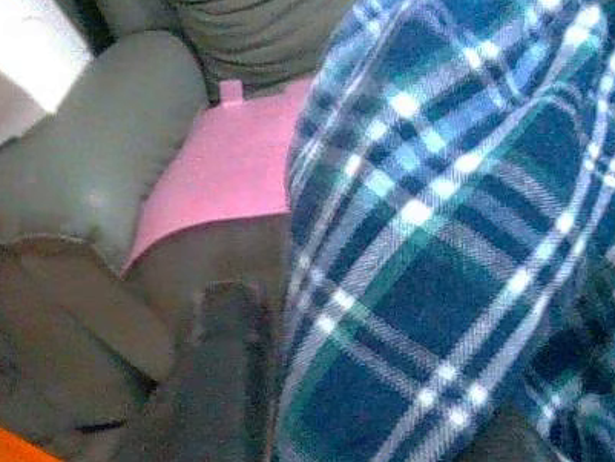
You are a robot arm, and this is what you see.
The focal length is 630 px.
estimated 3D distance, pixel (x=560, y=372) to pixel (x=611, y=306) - 1.5 cm.
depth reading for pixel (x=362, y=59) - 9.0 cm.
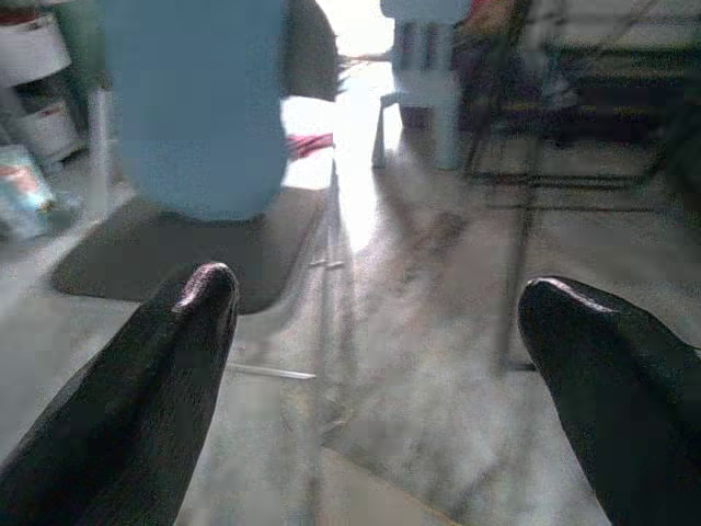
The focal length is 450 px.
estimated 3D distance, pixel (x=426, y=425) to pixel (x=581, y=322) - 82.1 cm.
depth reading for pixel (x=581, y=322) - 8.1 cm.
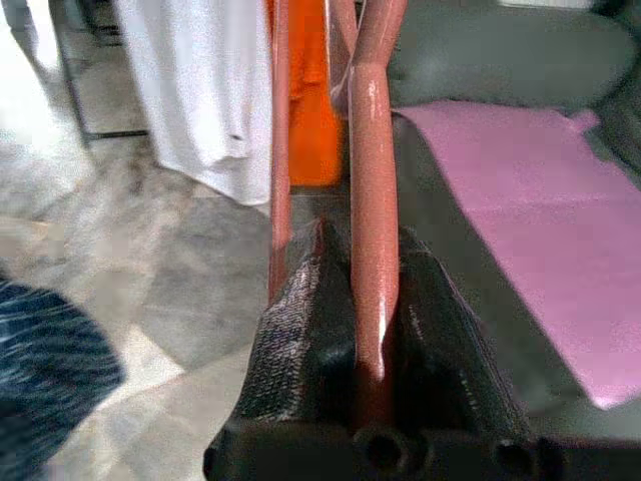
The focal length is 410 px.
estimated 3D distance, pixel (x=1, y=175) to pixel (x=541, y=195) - 128.3 cm.
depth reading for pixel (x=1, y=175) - 108.2 cm.
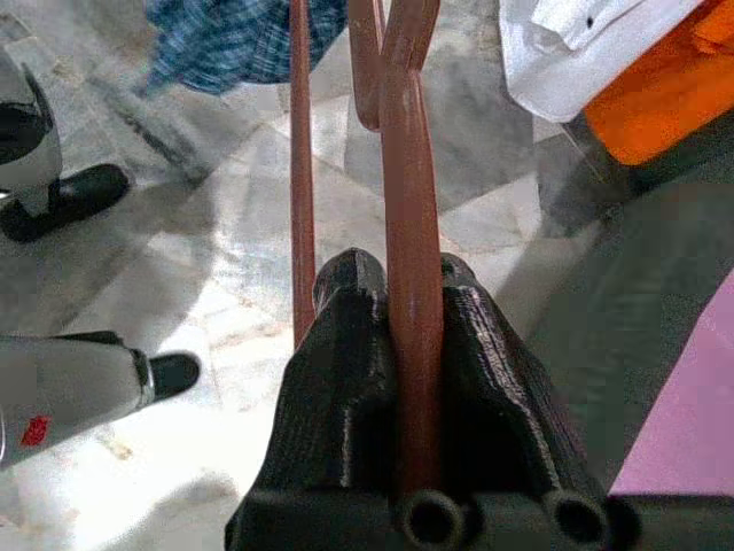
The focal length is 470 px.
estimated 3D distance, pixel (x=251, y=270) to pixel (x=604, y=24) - 66.5 cm.
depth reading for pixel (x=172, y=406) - 68.4 cm.
